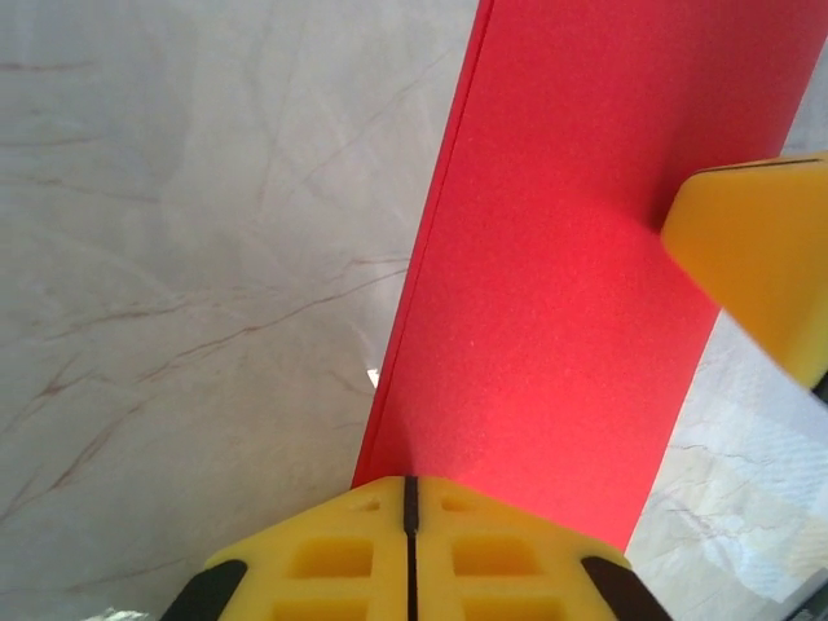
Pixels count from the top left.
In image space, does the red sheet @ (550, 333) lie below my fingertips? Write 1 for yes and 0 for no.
0
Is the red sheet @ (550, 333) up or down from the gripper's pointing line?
up
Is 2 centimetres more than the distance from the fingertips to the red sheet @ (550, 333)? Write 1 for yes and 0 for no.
0
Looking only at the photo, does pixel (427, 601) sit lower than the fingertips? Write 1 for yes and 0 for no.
1
